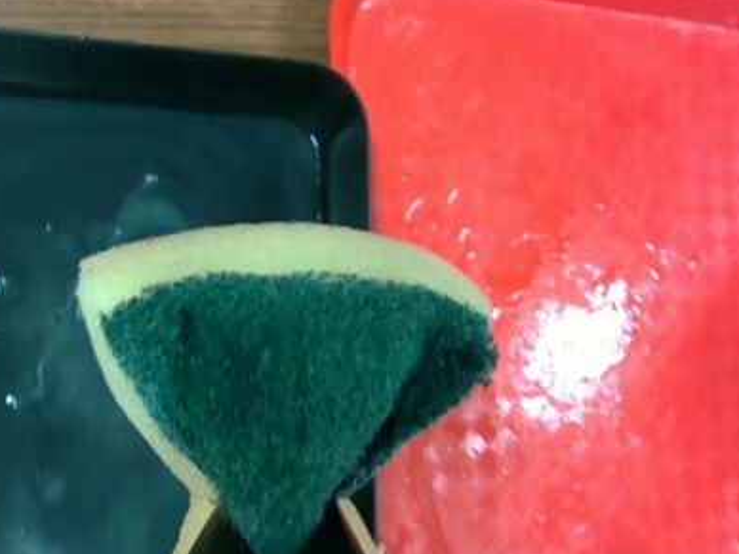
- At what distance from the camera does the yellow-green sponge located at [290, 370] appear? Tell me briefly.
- It's roughly 77 mm from the lens.
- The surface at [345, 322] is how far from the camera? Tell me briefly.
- Close to 78 mm.
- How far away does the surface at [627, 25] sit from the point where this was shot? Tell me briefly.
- 349 mm or so.
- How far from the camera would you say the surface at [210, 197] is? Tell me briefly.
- 250 mm or so.
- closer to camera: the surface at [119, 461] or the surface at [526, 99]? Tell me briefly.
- The surface at [119, 461] is nearer.
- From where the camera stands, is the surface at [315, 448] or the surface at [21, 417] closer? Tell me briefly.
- The surface at [315, 448] is nearer.
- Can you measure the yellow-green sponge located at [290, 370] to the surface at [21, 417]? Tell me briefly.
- It's about 187 mm.
